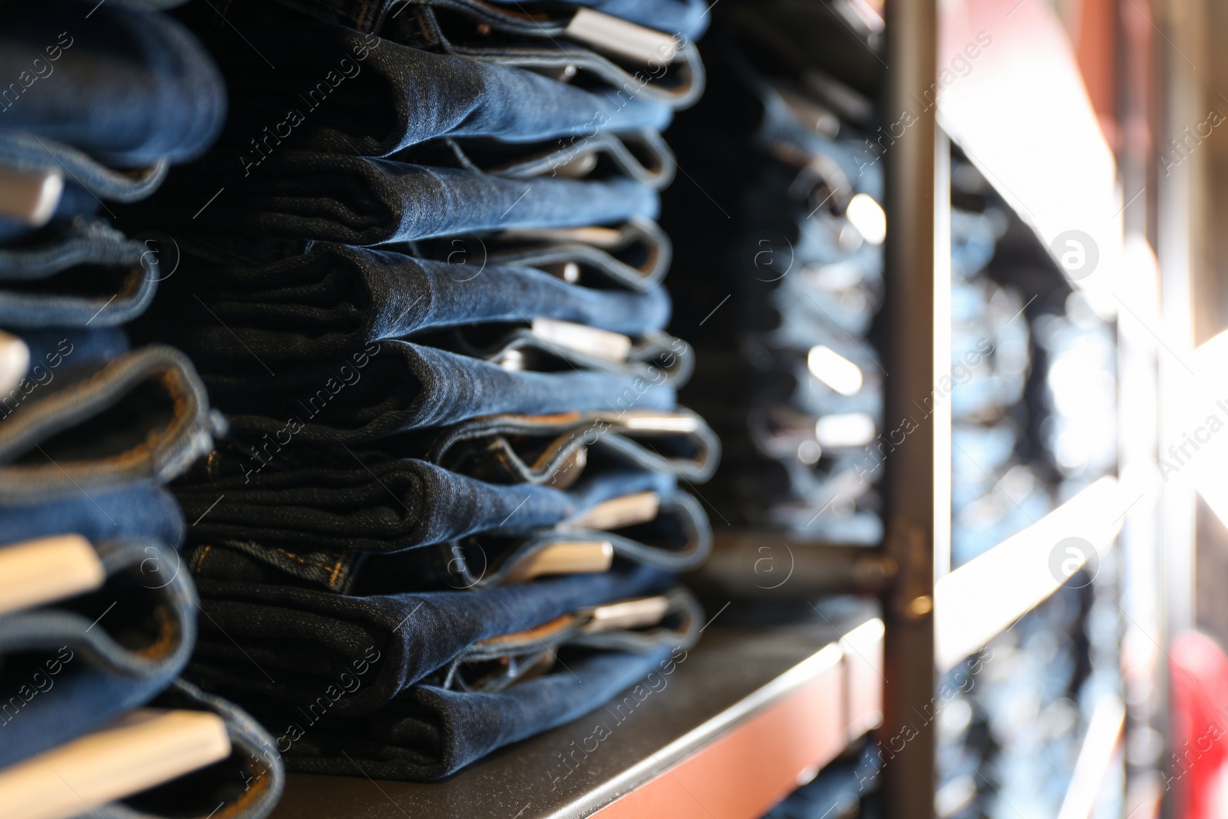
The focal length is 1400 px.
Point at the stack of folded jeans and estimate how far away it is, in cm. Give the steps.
Position in the image: (787, 295)
Edge pixels: (777, 4), (810, 534)
Apparent span = sqrt((810 - 777)**2 + (534 - 4)**2) = 531 px
Physical span ~ 45.3 cm
Depth = focal length * physical span / apparent span = 1400 * 45.3 / 531 = 119.4 cm
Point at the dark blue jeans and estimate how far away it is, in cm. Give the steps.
Position in the image: (427, 530)
Edge pixels: (192, 538), (708, 523)
Apparent span = sqrt((708 - 192)**2 + (538 - 523)**2) = 516 px
Physical span ~ 27.8 cm
Depth = focal length * physical span / apparent span = 1400 * 27.8 / 516 = 75.4 cm
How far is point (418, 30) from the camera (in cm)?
76.0
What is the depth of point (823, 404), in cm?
123.1
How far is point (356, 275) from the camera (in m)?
0.711
